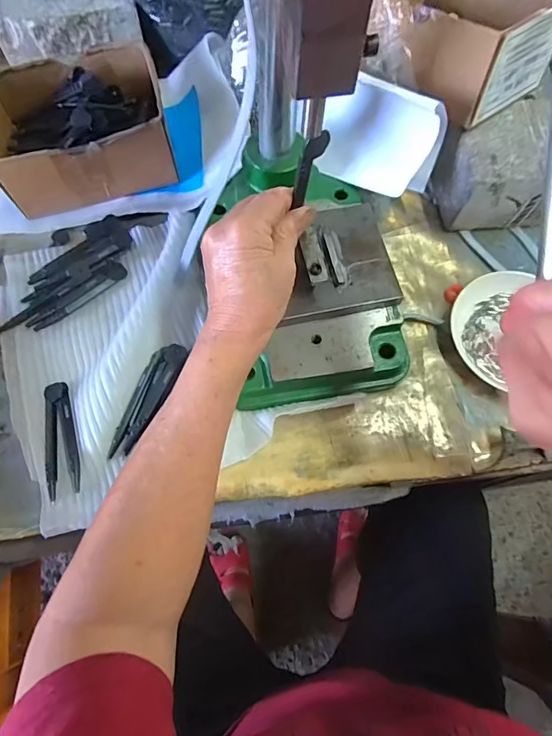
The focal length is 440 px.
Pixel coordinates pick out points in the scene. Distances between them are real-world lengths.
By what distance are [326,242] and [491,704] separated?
1.552 feet

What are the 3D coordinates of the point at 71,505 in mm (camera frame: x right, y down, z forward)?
(-156, 106, 321)

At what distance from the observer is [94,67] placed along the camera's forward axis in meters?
0.438

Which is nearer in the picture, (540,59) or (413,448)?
(413,448)

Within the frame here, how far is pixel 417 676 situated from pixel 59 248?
58.2 cm

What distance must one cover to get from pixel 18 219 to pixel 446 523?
56.8cm

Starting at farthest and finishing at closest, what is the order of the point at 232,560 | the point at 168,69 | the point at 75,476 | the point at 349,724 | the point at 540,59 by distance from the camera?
the point at 232,560 > the point at 168,69 > the point at 540,59 > the point at 75,476 > the point at 349,724

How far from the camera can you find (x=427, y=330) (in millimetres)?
406

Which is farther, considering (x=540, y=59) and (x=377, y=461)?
(x=540, y=59)

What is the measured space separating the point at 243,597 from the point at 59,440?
0.492 meters

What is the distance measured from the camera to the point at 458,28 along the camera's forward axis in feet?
1.216

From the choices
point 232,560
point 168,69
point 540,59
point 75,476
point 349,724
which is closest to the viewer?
point 349,724

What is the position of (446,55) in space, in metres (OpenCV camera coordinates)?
(0.142, -0.259, 0.385)

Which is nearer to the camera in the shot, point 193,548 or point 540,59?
point 193,548

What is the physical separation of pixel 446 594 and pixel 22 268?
56.3 centimetres

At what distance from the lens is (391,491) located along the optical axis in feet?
1.159

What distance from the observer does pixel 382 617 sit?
1.628ft

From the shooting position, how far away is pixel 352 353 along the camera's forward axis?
1.163 ft

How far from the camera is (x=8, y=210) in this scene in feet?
1.420

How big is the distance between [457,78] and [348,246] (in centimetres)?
16.8

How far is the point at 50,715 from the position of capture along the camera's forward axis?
179 millimetres

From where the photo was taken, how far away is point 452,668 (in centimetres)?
44.8

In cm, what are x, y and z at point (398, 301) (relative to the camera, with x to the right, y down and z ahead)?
(10.1, -5.4, 36.8)
